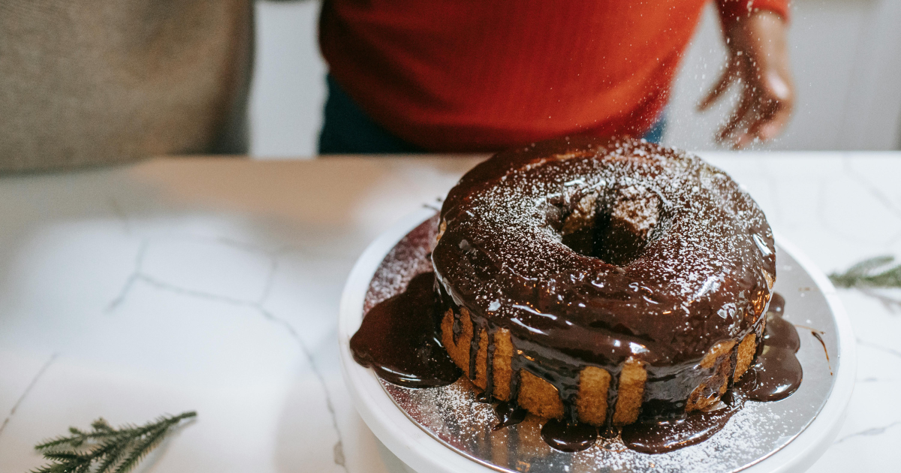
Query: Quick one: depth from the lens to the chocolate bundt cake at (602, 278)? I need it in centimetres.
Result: About 55.0 centimetres.
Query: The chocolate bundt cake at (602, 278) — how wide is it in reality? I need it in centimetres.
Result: About 23.5 centimetres.
